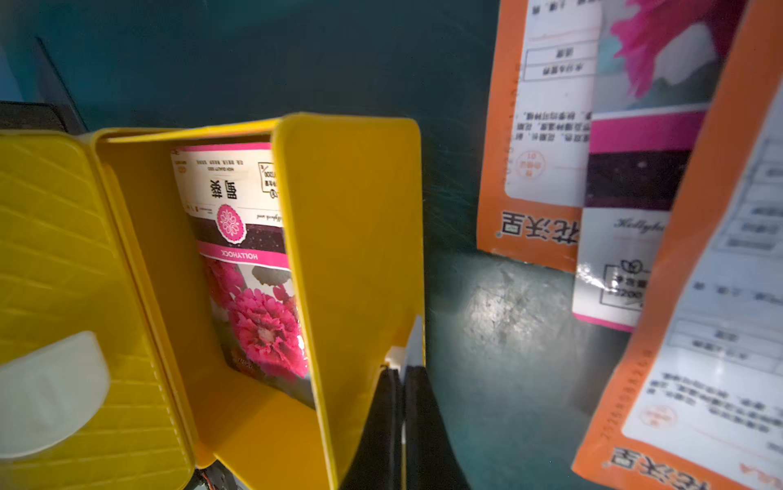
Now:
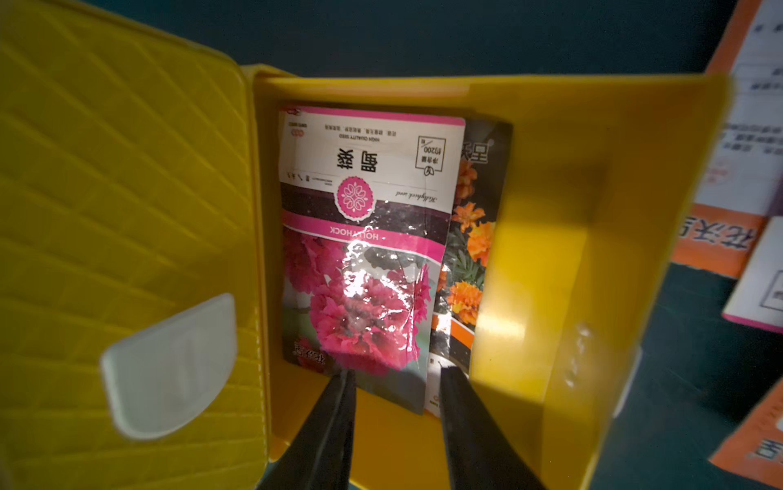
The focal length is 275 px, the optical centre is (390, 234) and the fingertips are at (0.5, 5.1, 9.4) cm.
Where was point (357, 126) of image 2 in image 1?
[217, 159]
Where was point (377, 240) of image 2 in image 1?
[256, 259]
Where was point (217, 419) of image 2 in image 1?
[112, 435]
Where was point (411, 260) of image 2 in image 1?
[286, 275]
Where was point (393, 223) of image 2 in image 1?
[263, 243]
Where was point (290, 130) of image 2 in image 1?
[177, 168]
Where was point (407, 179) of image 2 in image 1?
[260, 203]
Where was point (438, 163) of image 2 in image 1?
[276, 186]
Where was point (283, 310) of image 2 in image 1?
[216, 324]
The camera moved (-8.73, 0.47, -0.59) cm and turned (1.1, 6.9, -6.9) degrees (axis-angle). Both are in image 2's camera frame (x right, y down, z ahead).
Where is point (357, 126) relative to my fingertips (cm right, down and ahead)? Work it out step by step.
Match in image 1: (217, 159)
Lens distortion: small
Without the rotation = (217, 159) rotated by (-1.1, -6.9, 6.9) degrees = (179, 134)
Disparity in x = 179 - 357 = -178 px
Pixels from centre = 179 - 390 = -211 px
Depth = (focal length * move right - pixels from centre * move ahead) / disparity = (275 * (-8.73) - (-211) * (-0.59)) / (-178) = (-2400.75 - 124.49) / (-178) = -2525.24 / (-178) = 14.2 cm
Right of the camera ~ -1.7 cm
Down from the camera ~ -5.2 cm
From the fingertips = (right, down, depth) - fingertips = (-1.7, -5.2, 14.2) - (0.5, 5.1, 9.4) = (-2.2, -10.3, 4.8) cm
Between the fingers? no
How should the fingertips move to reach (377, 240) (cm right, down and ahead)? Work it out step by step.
Match in image 1: (256, 259)
Lens distortion: small
Without the rotation = (256, 259) rotated by (-1.1, -6.9, 6.9) degrees = (209, 247)
Disparity in x = 209 - 377 = -168 px
Pixels from centre = 209 - 390 = -181 px
Depth = (focal length * move right - pixels from centre * move ahead) / disparity = (275 * (-8.73) - (-181) * (-0.59)) / (-168) = (-2400.75 - 106.79) / (-168) = -2507.54 / (-168) = 14.9 cm
Right of the camera = (x - centre x) * depth / focal length = (377 - 390) * 14.9 / 275 = -0.7 cm
Down from the camera = (y - centre y) * depth / focal length = (240 - 234) * 14.9 / 275 = 0.3 cm
From the fingertips = (right, down, depth) - fingertips = (-0.7, 0.3, 14.9) - (0.5, 5.1, 9.4) = (-1.2, -4.8, 5.5) cm
Between the fingers? no
